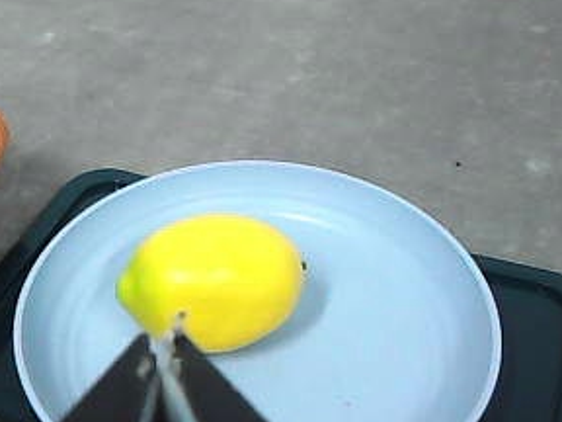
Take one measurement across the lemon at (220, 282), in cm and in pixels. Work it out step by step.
True size ≈ 6.9 cm
Opposite edges: (132, 257), (295, 303)
Apparent size = √((295 − 132)² + (303 − 257)²) = 169 px
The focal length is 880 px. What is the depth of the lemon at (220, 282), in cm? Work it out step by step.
Depth = focal length × true size / apparent size = 880 × 6.9 / 169 = 35.9 cm
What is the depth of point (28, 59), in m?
0.596
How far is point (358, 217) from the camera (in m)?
0.415
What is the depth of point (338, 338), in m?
0.376
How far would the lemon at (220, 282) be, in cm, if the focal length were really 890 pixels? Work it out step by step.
Depth = focal length × true size / apparent size = 890 × 6.9 / 169 = 36.3 cm
